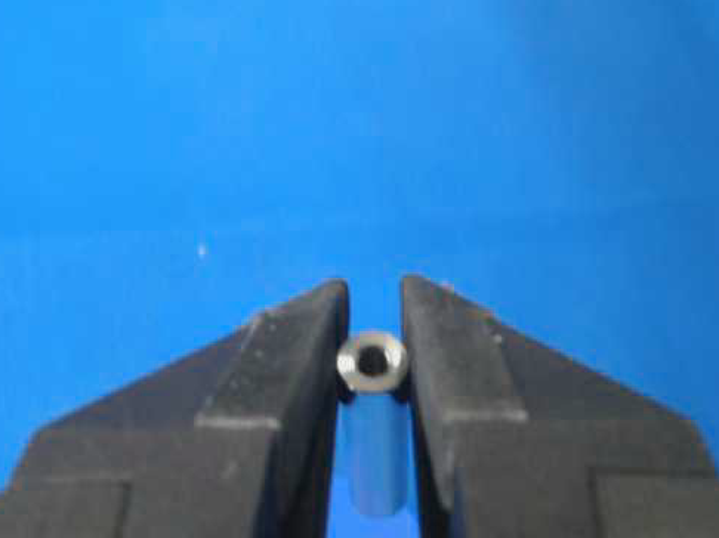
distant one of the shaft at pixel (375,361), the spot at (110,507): The shaft at pixel (375,361).
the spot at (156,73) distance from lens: 353 mm.
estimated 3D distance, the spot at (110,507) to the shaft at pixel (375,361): 76 mm.
